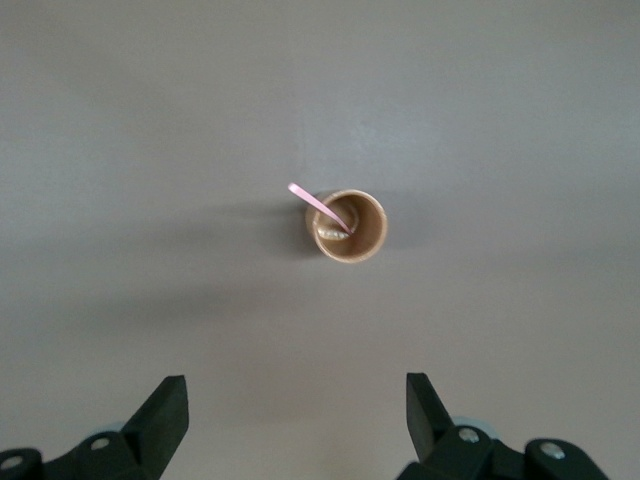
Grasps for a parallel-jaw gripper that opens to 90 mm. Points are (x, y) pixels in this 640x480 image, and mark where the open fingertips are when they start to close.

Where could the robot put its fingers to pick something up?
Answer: [[332, 263], [339, 183]]

